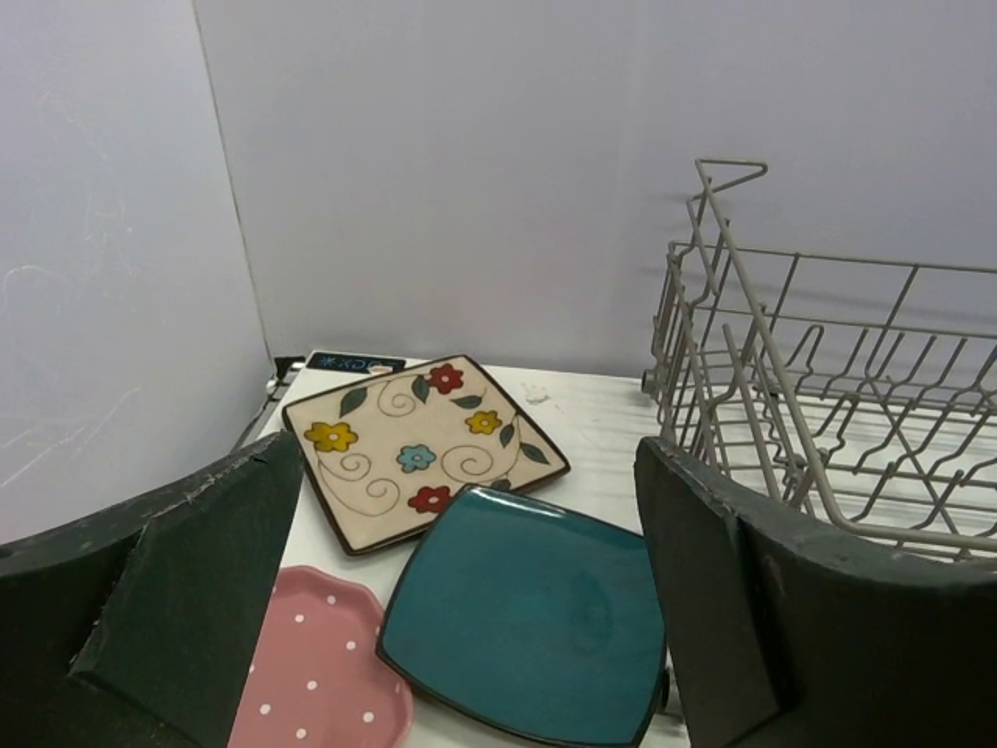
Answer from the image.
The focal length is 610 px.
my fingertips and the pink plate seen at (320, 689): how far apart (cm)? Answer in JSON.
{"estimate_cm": 31.3}
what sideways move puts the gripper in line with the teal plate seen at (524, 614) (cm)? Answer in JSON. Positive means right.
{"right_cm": 3.1}
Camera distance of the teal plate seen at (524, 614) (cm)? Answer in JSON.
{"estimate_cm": 42.4}
